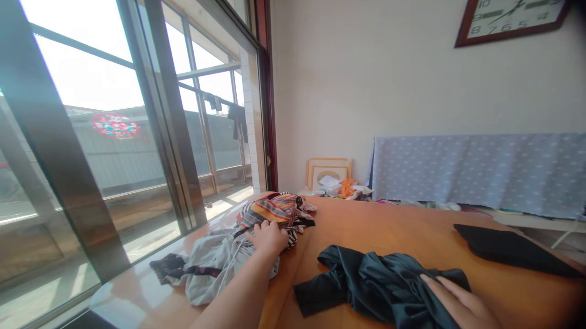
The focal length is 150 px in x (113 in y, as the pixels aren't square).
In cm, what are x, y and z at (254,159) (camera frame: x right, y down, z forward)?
(-44.9, -13.9, 162.8)

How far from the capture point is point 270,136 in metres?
1.435

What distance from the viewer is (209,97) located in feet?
5.989

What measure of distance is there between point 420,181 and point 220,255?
5.078ft

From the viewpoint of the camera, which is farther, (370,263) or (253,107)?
(253,107)

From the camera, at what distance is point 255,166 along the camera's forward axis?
1.647 metres

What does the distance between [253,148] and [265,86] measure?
0.748 m

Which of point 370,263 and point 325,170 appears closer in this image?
point 370,263

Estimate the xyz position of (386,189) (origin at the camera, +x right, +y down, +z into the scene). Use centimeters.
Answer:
(83.5, 25.0, 132.2)

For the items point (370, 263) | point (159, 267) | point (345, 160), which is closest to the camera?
point (370, 263)

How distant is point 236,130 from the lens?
2.372m

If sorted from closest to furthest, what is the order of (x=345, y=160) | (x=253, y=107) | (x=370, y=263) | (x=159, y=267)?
(x=370, y=263)
(x=159, y=267)
(x=253, y=107)
(x=345, y=160)

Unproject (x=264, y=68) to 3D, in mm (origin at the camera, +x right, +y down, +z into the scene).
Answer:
(-253, -1110, 1220)

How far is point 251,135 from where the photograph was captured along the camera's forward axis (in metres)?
1.501

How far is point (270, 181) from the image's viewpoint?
1.574 metres

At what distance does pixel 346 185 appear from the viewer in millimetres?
1385

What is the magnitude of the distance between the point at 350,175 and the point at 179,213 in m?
1.484

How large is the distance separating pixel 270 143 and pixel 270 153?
0.126 meters

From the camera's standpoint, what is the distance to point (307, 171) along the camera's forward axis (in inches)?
66.33

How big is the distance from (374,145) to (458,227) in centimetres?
88.2

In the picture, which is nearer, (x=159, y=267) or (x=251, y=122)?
(x=159, y=267)

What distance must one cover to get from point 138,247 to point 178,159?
1901 millimetres

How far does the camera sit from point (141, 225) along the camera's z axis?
1.951m
